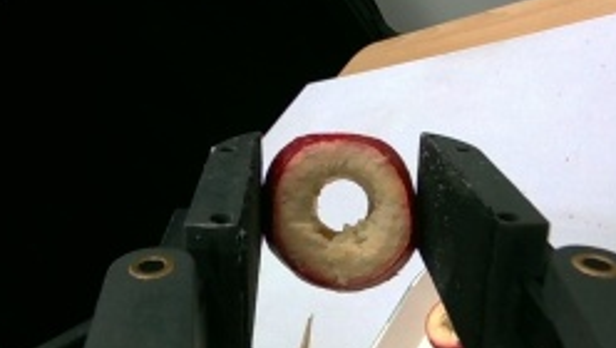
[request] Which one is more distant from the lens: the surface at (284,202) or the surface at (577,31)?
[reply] the surface at (577,31)
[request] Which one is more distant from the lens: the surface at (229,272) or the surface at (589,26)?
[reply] the surface at (589,26)
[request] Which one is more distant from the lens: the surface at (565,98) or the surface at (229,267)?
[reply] the surface at (565,98)
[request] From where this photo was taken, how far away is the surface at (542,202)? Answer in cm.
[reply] about 27.6 centimetres
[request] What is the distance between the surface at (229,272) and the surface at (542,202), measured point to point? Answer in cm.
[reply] about 24.3 centimetres
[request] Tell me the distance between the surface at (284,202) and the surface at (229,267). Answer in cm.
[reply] about 1.7 centimetres
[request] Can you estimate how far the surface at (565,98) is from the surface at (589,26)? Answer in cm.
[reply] about 7.3 centimetres
